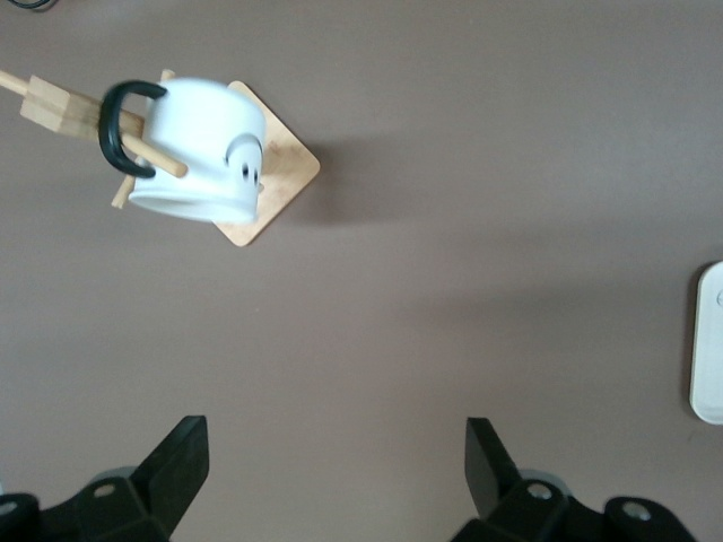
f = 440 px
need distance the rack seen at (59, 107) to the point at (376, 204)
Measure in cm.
About 38.1 centimeters apart.
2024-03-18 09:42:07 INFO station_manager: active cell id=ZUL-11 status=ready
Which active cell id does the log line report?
The active cell id is ZUL-11.
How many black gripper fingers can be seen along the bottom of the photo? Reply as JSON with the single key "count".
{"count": 2}
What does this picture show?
A white mug with a black handle hangs on a wooden stand with a square base, on a plain greyish-brown surface, with part of a white object at the right edge.
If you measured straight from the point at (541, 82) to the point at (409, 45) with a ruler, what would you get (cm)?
That's roughly 17.4 centimeters.
